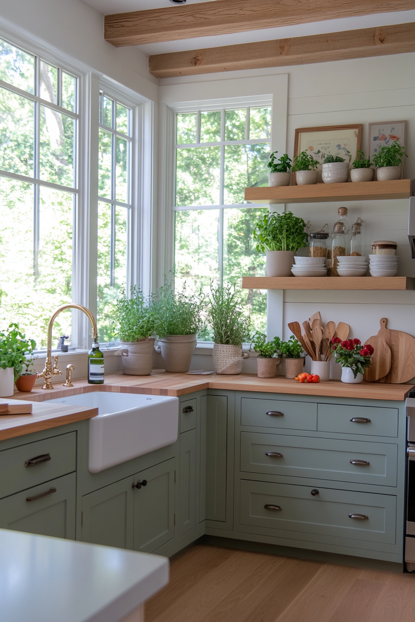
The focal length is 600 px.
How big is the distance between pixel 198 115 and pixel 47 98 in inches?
49.0

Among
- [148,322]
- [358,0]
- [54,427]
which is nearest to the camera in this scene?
[54,427]

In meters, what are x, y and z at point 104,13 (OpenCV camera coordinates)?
(-0.58, -1.66, 3.37)

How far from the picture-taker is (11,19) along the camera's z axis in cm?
274

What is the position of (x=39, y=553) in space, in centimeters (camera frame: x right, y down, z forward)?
(-20, 28, 70)

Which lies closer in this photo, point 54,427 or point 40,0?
point 54,427

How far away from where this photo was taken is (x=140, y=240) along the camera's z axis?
4.05 metres

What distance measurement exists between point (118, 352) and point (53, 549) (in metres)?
2.93

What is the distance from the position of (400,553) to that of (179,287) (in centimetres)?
209

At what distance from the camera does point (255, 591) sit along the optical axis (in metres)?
2.73

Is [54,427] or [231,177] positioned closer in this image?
[54,427]

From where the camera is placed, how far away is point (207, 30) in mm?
3188

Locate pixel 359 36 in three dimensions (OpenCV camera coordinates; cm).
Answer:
(86, -155, 341)

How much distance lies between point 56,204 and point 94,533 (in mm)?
1707

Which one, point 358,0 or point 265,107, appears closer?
point 358,0

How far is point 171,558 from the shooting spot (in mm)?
3031

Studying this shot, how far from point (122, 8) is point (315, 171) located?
1410 mm

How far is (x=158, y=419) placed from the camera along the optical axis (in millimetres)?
2695

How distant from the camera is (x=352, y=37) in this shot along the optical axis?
11.2 feet

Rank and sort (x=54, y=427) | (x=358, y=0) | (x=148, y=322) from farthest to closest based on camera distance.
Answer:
(x=148, y=322), (x=358, y=0), (x=54, y=427)

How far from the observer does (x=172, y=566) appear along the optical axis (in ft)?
9.77

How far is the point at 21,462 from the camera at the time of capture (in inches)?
75.7

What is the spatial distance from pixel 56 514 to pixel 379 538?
65.9 inches
